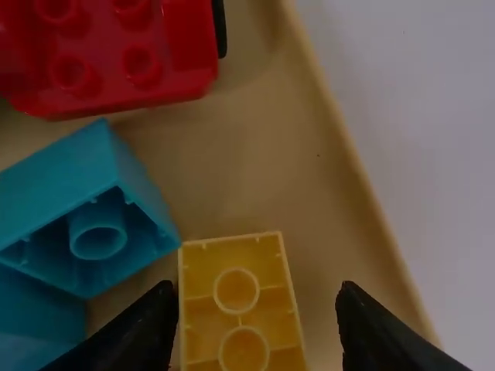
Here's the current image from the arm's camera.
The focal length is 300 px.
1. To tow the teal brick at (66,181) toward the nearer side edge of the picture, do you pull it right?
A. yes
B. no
B
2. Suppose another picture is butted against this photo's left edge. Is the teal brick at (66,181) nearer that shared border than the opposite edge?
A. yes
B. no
A
